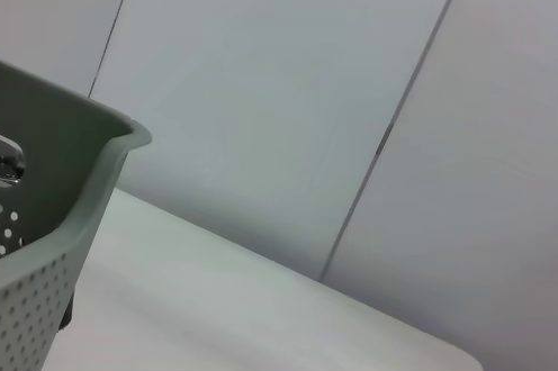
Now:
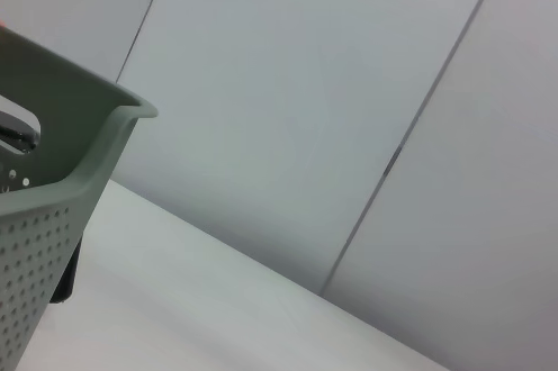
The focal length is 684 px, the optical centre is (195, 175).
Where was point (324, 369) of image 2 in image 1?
[334, 364]
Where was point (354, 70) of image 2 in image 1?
[339, 49]
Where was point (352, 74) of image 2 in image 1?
[338, 54]
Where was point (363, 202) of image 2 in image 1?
[358, 184]
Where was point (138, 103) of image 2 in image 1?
[131, 129]
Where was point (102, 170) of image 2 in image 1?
[98, 211]
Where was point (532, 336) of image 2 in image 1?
[537, 306]
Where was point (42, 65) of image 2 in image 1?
[21, 90]
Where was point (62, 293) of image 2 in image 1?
[64, 322]
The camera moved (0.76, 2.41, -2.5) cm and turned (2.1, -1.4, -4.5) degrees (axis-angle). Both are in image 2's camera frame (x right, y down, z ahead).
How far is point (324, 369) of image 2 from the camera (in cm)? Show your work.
Match in image 1: (334, 364)
Lens distortion: small
Without the rotation = (334, 364) rotated by (-2.1, 1.4, 4.5) degrees = (337, 403)
Disparity in y = 403 - 369 = 34 px
Pixels from centre = 403 - 175 = 228 px
Depth = (focal length × move down - pixels from centre × move ahead) / disparity = (684 × 2.41 - 228 × (-2.5)) / 34 = (1648.44 - (-570)) / 34 = 2218.44 / 34 = 65.2 cm
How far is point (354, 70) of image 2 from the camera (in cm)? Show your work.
Match in image 1: (339, 49)
Lens distortion: small
Without the rotation = (339, 49) rotated by (-2.1, 1.4, 4.5) degrees = (364, 86)
Disparity in y = 86 - 70 = 16 px
Pixels from centre = 86 - 175 = -89 px
Depth = (focal length × move down - pixels from centre × move ahead) / disparity = (684 × 2.41 - (-89) × (-2.5)) / 16 = (1648.44 - 222.5) / 16 = 1425.94 / 16 = 89.1 cm
